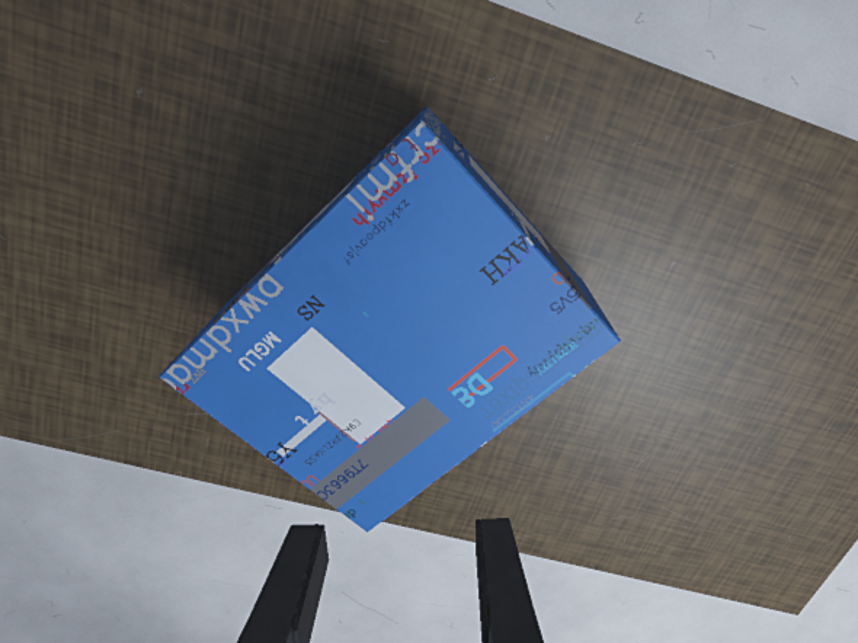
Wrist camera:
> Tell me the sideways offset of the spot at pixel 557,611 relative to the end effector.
right by 80 mm
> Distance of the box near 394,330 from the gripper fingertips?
90 mm
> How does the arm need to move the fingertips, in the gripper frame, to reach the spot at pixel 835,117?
right by 182 mm, up by 80 mm, forward by 151 mm
